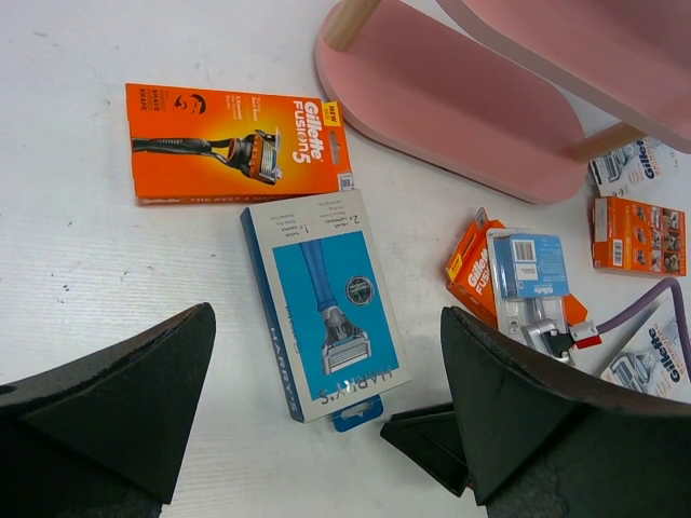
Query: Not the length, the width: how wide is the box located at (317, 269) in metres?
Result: 0.113
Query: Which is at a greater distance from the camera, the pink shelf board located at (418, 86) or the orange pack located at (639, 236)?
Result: orange pack
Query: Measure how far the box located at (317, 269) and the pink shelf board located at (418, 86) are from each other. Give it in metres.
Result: 0.249
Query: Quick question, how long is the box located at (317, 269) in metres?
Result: 0.186
